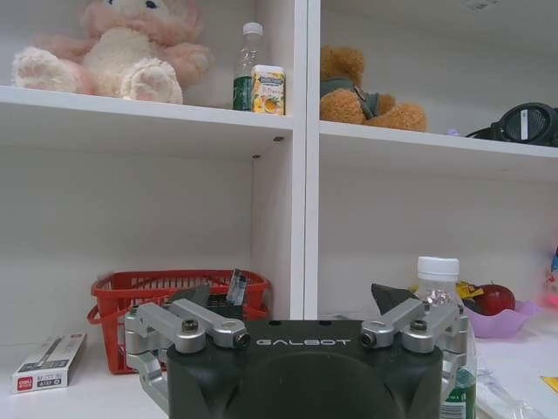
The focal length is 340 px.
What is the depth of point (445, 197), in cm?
80.1
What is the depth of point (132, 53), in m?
0.49
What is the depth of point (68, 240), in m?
0.58
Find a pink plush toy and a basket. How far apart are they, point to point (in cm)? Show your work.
Pink plush toy: at (153, 34), depth: about 52.4 cm
Basket: at (146, 291), depth: about 44.0 cm
Offset across the image: about 37.9 cm
Depth offset = 52.4 - 44.0 = 8.4 cm
Distance = sqrt(offset across the image^2 + depth offset^2) = sqrt(37.9^2 + 8.4^2) = 38.8 cm
